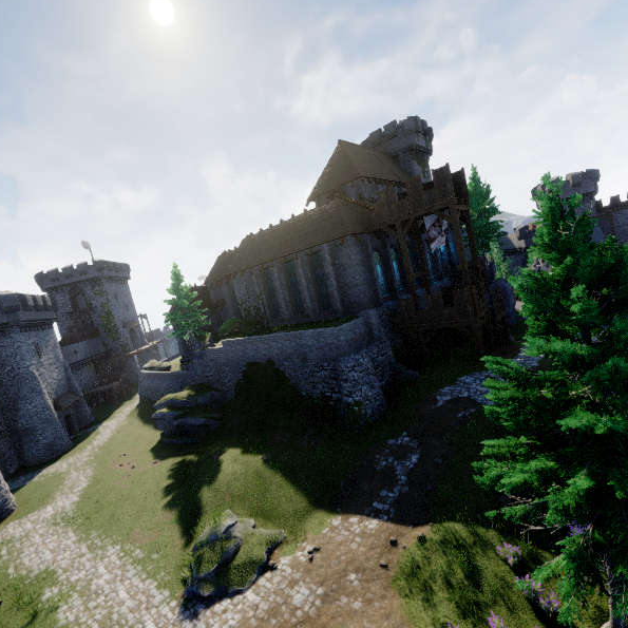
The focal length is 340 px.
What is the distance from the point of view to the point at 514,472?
8.22 meters

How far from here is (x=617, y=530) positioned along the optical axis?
5.82 metres

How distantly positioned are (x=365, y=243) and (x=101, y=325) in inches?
2134

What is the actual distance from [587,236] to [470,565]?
10.7m

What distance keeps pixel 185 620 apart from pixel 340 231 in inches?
897

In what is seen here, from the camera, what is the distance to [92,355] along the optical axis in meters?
53.3

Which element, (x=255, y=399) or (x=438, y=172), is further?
(x=255, y=399)

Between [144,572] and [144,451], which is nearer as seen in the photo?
[144,572]

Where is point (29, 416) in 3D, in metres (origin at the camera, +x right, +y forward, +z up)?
(-28.66, 33.29, -10.29)

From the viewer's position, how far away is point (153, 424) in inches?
1418

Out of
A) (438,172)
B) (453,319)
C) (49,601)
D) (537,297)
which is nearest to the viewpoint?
(537,297)

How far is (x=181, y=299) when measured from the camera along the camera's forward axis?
33.8 meters

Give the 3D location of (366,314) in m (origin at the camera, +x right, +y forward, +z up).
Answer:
(3.75, 24.21, 0.00)

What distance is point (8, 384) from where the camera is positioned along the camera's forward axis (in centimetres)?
3314

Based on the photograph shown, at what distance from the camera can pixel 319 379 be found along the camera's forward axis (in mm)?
23367

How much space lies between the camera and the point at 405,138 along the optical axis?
143 feet

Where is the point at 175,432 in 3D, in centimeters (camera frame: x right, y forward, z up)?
(-1274, 3073, -1087)

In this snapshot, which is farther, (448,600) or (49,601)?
(49,601)

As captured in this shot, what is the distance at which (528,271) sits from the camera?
24.6ft

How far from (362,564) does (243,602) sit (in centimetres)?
478

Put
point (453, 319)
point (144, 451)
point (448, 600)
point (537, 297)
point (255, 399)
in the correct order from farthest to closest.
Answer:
point (144, 451) → point (255, 399) → point (453, 319) → point (448, 600) → point (537, 297)

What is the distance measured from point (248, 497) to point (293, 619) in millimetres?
7710

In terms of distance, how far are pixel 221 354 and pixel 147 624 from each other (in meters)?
20.2
